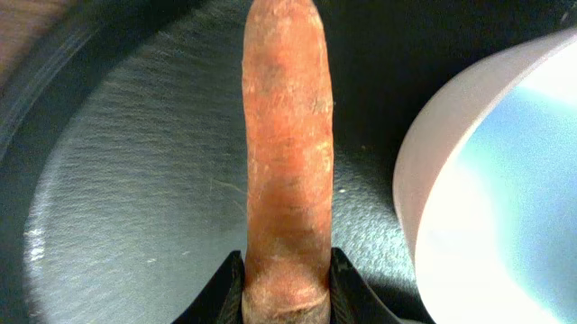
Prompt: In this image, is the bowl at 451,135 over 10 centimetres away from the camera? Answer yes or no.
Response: no

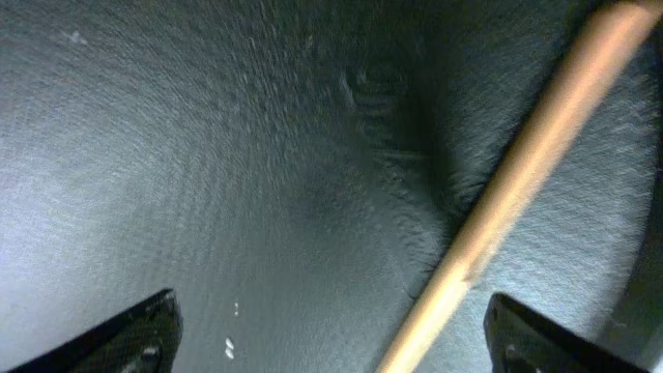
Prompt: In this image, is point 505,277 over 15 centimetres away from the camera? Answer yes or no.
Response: no

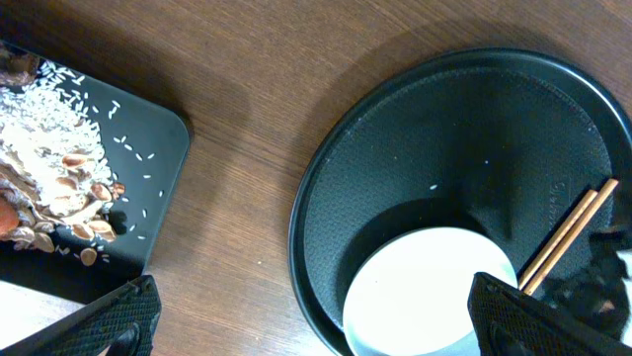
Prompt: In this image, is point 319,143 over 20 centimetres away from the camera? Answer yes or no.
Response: yes

